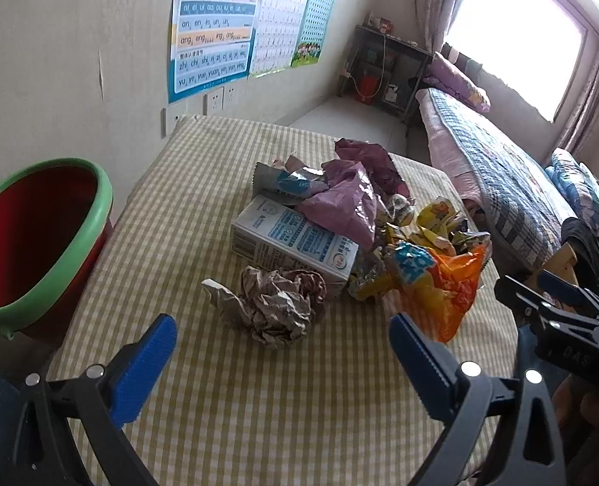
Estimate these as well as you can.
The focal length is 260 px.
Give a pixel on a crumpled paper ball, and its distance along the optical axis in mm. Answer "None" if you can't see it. 273,304, 169 mm
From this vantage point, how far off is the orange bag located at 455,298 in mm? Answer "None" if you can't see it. It's about 214 mm away.
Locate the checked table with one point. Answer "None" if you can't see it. 243,421
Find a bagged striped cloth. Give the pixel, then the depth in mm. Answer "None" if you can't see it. None
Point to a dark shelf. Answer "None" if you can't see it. 387,70
